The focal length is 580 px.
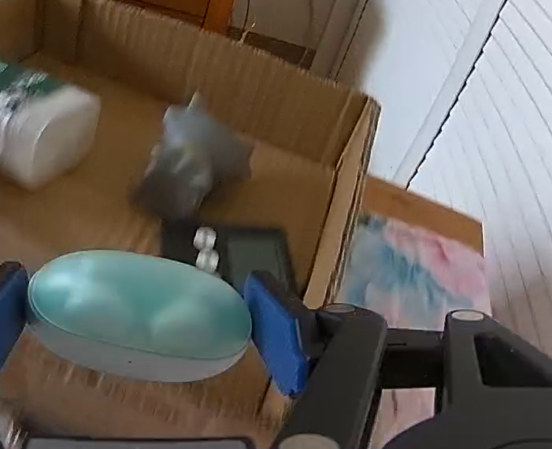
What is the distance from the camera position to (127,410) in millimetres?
202

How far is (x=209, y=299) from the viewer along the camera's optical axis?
4.94 inches

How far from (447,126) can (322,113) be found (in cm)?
41.6

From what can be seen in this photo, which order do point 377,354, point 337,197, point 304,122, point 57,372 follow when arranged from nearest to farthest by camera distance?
point 377,354, point 57,372, point 337,197, point 304,122

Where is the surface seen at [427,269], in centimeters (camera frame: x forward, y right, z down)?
(38.2, 10.2, 3.1)

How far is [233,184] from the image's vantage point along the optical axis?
1.192 ft

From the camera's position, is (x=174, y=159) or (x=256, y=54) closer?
(x=174, y=159)

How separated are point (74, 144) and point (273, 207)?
0.126m

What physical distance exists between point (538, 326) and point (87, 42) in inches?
17.04

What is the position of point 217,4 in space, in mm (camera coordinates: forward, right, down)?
(1094, -105, -430)

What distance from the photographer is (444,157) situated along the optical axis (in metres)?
0.740

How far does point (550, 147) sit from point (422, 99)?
16.34 inches

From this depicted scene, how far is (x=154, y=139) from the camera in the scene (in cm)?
37.1

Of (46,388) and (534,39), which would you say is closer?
(46,388)

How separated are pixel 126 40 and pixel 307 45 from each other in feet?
4.173

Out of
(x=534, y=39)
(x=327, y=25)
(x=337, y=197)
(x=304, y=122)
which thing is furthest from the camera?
(x=327, y=25)

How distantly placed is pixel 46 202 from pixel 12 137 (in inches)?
1.66

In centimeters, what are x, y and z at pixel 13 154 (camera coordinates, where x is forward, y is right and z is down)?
(27.7, -13.3, -3.4)

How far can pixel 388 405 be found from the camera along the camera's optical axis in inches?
11.73

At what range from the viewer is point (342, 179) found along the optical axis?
36.9cm

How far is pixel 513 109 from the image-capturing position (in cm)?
59.0

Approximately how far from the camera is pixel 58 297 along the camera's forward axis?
118 millimetres

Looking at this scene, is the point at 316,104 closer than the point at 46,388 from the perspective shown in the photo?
No
